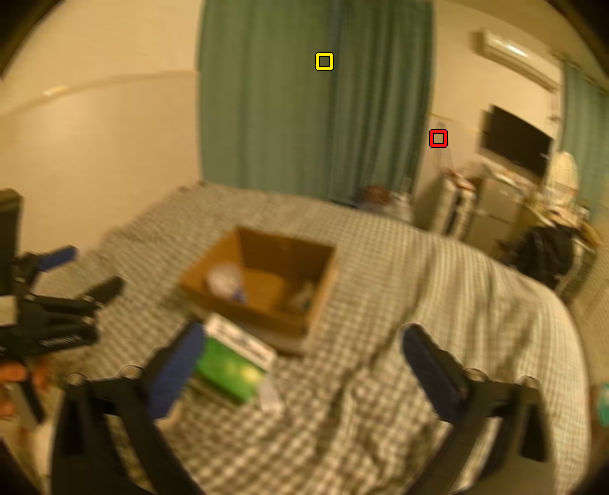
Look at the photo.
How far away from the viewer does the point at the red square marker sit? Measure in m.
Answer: 1.67 meters
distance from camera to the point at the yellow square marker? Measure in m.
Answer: 1.57 meters
